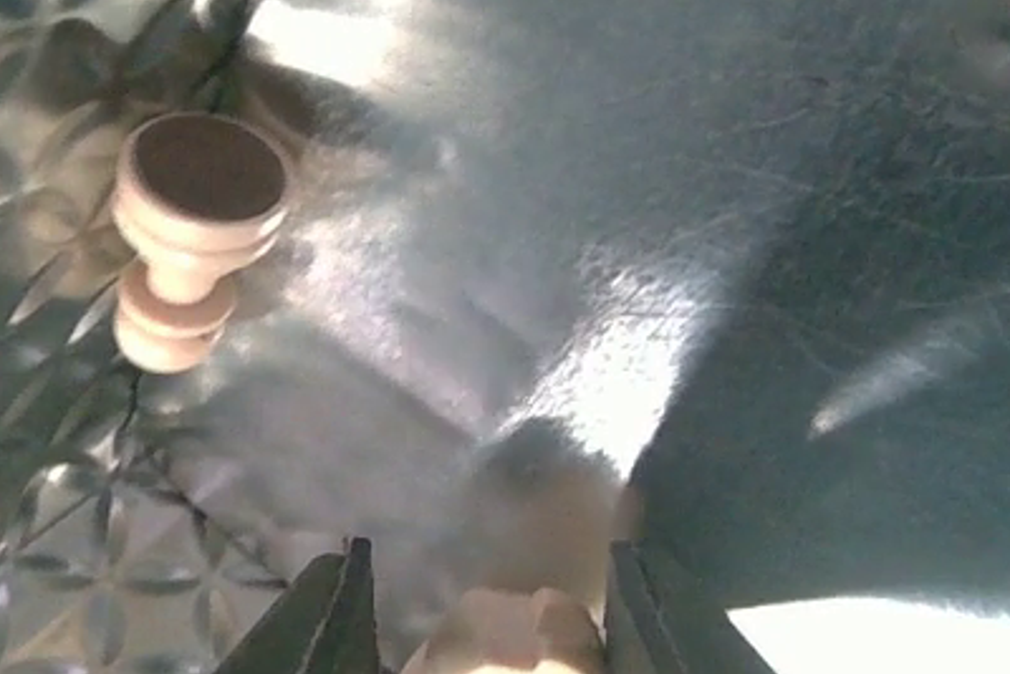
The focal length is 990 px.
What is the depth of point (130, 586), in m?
0.12
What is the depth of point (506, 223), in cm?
9.0
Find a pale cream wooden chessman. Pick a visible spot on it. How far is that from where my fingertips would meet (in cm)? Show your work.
Where the fingertips would meet: pixel (490, 601), depth ≈ 9.6 cm
Pale cream wooden chessman: pixel (200, 185), depth ≈ 8.8 cm
Ahead = object depth - fingertip depth = 8.8 - 9.6 = -0.8 cm
Right of the fingertips ≈ -2.6 cm
Down from the fingertips ≈ -4.0 cm
Total distance = √(ahead² + right² + down²) = √((-0.8)² + (-2.6)² + (-4.0)²) = 4.8 cm
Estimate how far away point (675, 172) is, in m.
0.08
